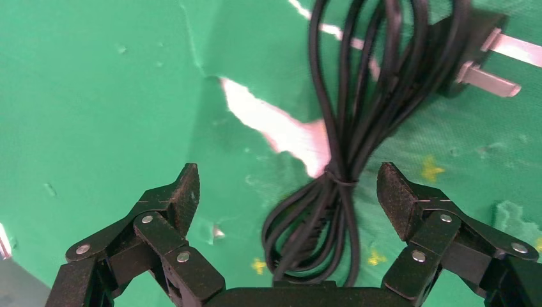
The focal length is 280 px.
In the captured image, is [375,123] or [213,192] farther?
[213,192]

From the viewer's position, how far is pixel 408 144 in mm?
154

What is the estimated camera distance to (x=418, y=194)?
121 millimetres

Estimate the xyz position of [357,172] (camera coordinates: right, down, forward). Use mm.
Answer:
(47, 9, 153)

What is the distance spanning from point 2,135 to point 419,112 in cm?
37.9

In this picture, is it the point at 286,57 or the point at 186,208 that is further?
the point at 286,57

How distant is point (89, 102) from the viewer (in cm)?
22.6

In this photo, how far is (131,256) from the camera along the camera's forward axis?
0.10 metres

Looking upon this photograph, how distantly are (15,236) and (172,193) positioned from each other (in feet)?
1.20

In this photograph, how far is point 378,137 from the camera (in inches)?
5.57

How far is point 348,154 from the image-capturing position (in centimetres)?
15.3

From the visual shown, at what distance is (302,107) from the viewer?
0.17 meters

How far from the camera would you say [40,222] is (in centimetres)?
31.7

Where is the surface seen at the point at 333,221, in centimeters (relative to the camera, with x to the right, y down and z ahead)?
(4.0, 4.2, 17.9)

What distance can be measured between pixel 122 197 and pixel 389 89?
0.24 meters

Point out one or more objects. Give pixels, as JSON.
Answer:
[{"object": "cord", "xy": [332, 192]}]

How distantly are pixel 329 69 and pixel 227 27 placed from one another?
6.8 cm
